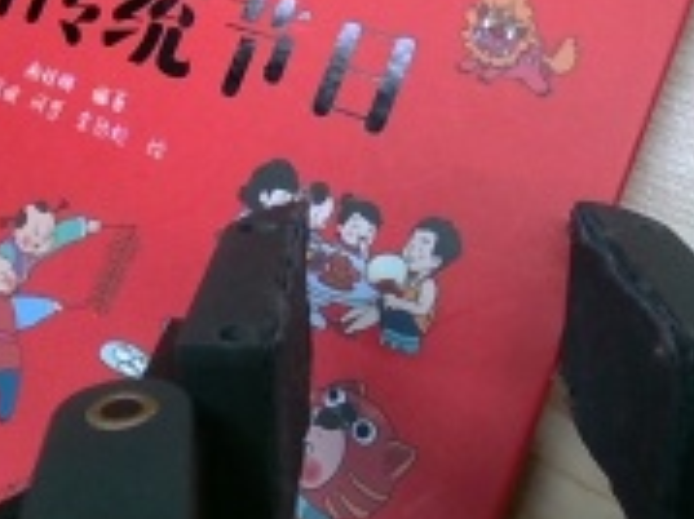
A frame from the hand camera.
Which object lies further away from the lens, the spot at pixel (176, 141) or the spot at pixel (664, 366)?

spot at pixel (176, 141)

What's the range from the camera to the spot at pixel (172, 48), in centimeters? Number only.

14.1

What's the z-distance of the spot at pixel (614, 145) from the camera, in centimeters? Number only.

10.5

